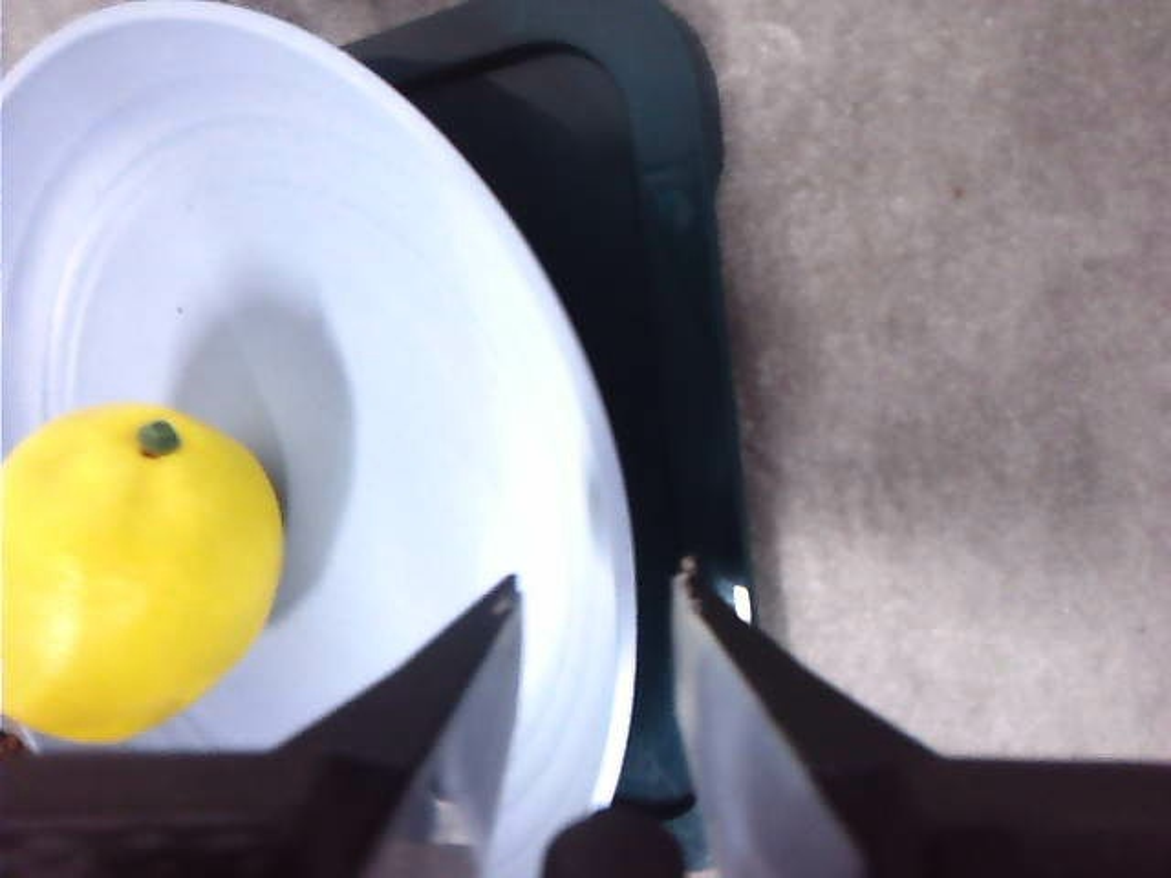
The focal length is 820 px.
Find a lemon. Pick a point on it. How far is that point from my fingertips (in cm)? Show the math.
Where the fingertips would meet: at (606, 634), depth: about 12.3 cm
Lemon: at (127, 577), depth: about 13.8 cm
Forward = object depth - fingertip depth = 13.8 - 12.3 = 1.5 cm
Right of the fingertips: about -8.0 cm
Down from the fingertips: about -0.6 cm
Distance = sqrt(forward^2 + right^2 + down^2) = sqrt(1.5^2 + (-8.0)^2 + (-0.6)^2) = 8.2 cm
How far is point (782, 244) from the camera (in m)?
0.13
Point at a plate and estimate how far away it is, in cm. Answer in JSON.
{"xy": [366, 275], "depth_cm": 15.3}
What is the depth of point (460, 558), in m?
0.16
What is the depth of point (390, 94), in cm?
11.9
